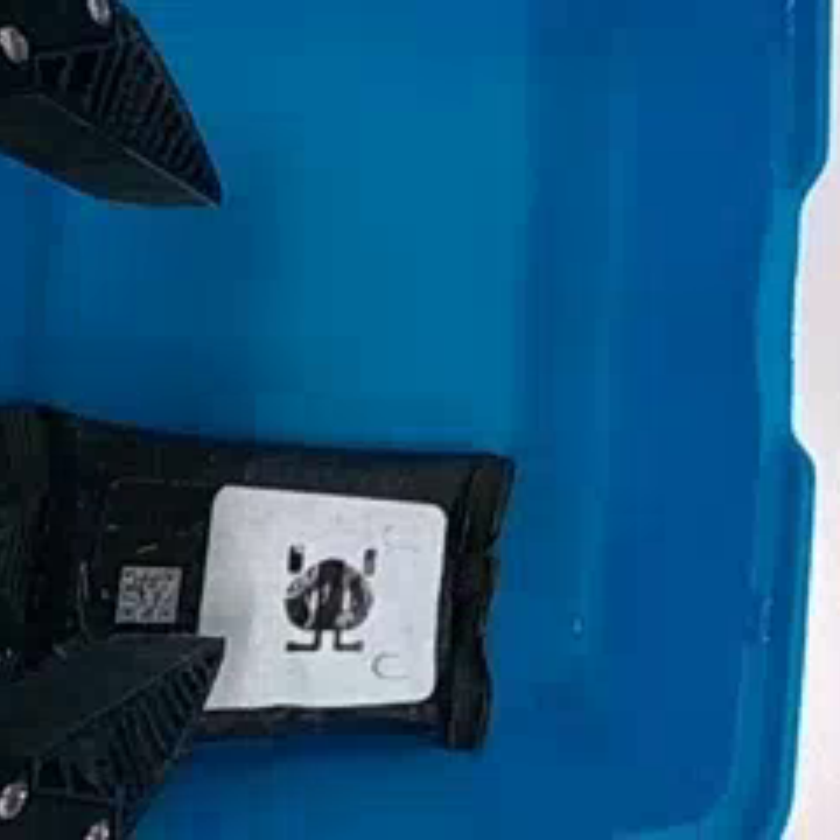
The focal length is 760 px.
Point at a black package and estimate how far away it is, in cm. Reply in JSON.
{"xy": [309, 551], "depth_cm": 20.2}
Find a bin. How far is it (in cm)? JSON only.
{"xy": [484, 271], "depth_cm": 25.9}
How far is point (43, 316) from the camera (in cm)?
20.3
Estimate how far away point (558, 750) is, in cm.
23.9
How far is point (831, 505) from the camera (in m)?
0.325
